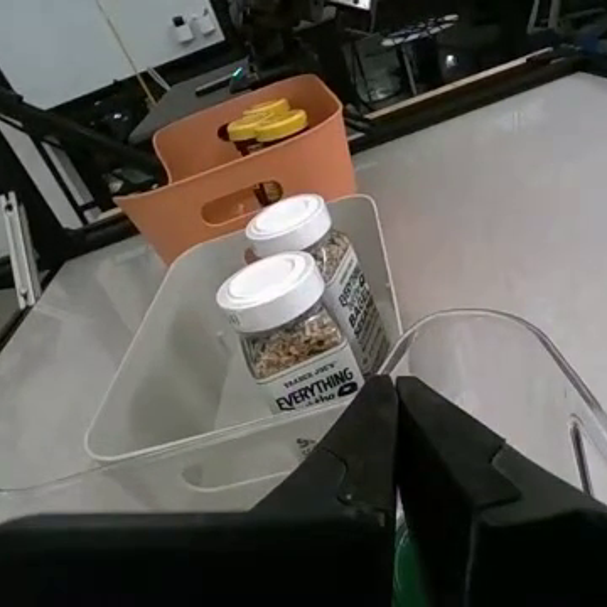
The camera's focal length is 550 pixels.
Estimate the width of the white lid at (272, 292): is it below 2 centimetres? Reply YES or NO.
NO

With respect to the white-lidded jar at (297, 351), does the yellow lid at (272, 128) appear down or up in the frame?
up

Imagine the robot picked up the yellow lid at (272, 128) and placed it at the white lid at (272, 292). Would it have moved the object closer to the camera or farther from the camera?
closer

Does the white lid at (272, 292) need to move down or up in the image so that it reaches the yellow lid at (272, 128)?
up

